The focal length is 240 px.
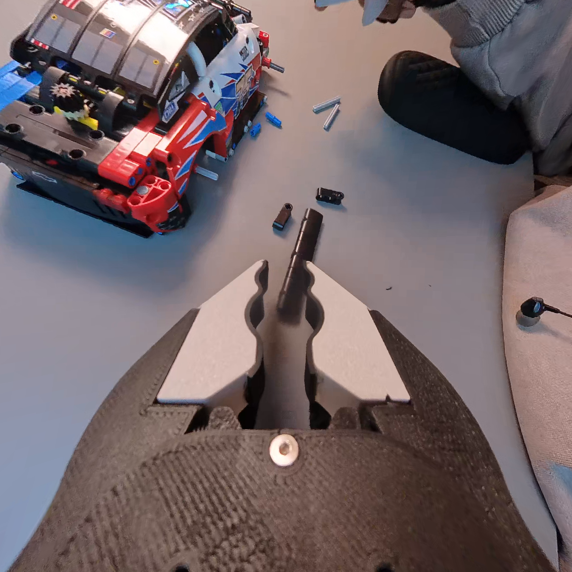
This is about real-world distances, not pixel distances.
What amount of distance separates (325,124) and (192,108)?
13.9 cm

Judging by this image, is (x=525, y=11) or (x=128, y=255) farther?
(x=525, y=11)

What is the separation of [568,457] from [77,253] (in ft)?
1.03

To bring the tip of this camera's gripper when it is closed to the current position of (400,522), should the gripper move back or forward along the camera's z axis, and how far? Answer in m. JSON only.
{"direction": "back", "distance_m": 0.112}

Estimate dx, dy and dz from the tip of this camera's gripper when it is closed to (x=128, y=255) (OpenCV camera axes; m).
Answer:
(-0.103, -0.006, 0.005)

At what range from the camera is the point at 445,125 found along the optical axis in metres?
0.26

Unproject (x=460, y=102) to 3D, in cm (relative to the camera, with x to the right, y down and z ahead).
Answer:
(19.1, -20.1, 26.3)

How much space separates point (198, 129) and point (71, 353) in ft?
0.49

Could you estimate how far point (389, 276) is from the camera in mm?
192

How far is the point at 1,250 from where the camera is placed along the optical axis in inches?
5.62

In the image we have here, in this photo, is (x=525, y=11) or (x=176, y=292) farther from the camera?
(x=525, y=11)

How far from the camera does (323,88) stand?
26.2cm

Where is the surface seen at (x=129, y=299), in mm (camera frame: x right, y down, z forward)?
(-96, 8, 148)

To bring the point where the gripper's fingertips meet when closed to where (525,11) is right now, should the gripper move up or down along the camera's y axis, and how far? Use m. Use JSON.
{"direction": "up", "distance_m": 0.205}

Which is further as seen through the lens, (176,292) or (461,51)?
(461,51)

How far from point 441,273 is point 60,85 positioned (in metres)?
0.27

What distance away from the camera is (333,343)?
0.263 feet

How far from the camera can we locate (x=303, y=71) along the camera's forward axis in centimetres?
26.6

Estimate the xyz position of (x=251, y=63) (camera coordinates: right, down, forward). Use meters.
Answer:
(-0.028, -0.182, 0.196)

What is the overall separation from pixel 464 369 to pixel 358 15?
46.9cm

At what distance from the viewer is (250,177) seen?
200mm

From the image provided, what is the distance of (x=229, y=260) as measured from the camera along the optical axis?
170 millimetres

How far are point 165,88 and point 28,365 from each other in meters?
0.17

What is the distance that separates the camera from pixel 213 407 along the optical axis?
0.06 meters

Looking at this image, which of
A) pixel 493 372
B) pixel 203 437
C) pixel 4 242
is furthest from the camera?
pixel 493 372

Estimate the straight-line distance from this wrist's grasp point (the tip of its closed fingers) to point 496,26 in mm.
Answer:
274

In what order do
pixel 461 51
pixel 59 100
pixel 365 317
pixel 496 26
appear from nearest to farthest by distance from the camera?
1. pixel 365 317
2. pixel 59 100
3. pixel 496 26
4. pixel 461 51
